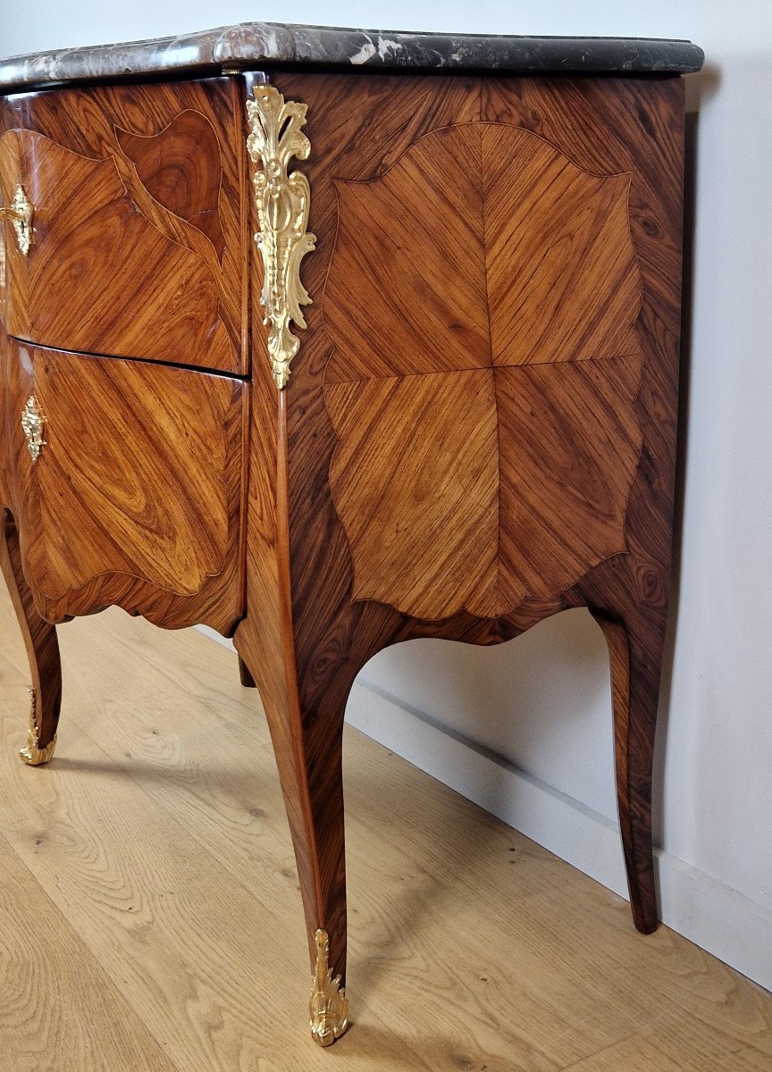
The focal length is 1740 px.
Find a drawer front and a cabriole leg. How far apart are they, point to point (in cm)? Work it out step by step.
Drawer front: at (127, 486), depth ≈ 158.4 cm
Cabriole leg: at (313, 832), depth ≈ 150.1 cm
Offset in the image plane ≈ 34.7 cm
Depth offset = 158.4 - 150.1 = 8.3 cm
Straight-line distance = sqrt(offset in the image plane^2 + depth offset^2) = sqrt(34.7^2 + 8.3^2) = 35.7 cm
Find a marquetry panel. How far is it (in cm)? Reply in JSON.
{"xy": [482, 371], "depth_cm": 145.4}
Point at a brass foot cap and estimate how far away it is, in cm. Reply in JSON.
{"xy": [327, 998], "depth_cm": 155.7}
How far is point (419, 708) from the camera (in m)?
2.10
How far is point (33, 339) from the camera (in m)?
1.67
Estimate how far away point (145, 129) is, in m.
1.47
